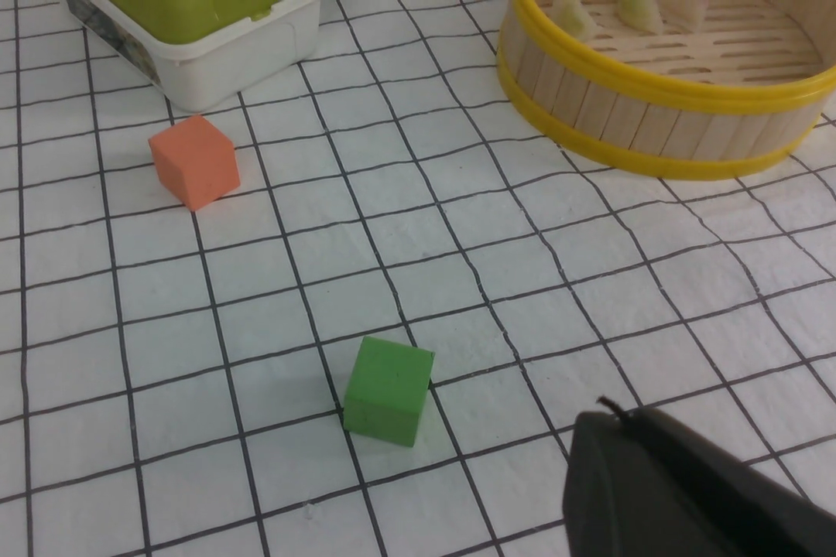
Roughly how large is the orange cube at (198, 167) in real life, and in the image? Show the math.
Actual size ~ 5.2 cm
Endpoints: (176, 123), (215, 199)
Size in the image = sqrt((215 - 176)**2 + (199 - 123)**2) = 85 px
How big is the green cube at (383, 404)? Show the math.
Actual size ~ 4.8 cm
Endpoints: (375, 437), (398, 344)
Size in the image = sqrt((398 - 375)**2 + (437 - 344)**2) = 96 px
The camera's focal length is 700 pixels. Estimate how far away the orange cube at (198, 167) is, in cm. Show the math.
Distance = focal length * actual size / size in the image = 700 * 5.2 / 85 = 42.8 cm
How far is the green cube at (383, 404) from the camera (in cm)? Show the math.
Distance = focal length * actual size / size in the image = 700 * 4.8 / 96 = 35.0 cm
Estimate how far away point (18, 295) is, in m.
0.403
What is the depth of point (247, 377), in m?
0.374
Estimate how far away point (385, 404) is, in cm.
32.5
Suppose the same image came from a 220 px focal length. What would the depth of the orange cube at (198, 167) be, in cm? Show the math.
Distance = focal length * actual size / size in the image = 220 * 5.2 / 85 = 13.5 cm
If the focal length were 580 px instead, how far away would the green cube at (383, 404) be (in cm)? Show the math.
Distance = focal length * actual size / size in the image = 580 * 4.8 / 96 = 29.0 cm
